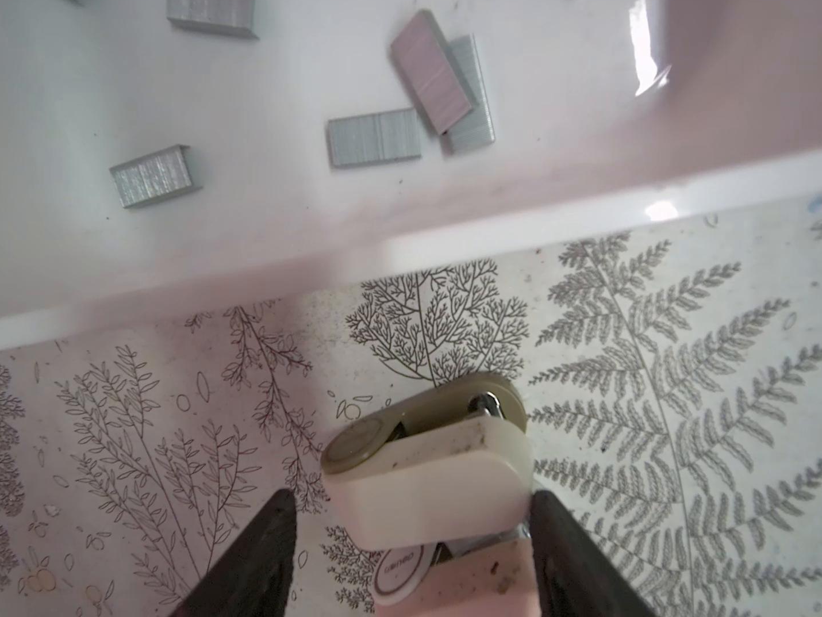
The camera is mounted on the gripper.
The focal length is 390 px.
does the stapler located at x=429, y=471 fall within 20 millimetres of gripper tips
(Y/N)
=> Y.
